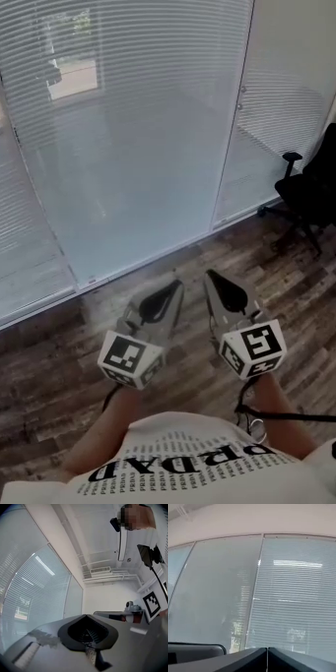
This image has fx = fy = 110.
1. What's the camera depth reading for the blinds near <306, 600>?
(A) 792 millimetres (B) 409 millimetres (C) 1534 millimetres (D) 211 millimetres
(A) 792 millimetres
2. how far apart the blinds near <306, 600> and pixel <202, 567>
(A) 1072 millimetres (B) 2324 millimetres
(A) 1072 millimetres
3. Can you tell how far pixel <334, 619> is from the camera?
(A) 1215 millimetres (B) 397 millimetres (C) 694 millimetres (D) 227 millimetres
(C) 694 millimetres
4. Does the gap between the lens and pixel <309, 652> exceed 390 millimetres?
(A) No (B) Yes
(B) Yes
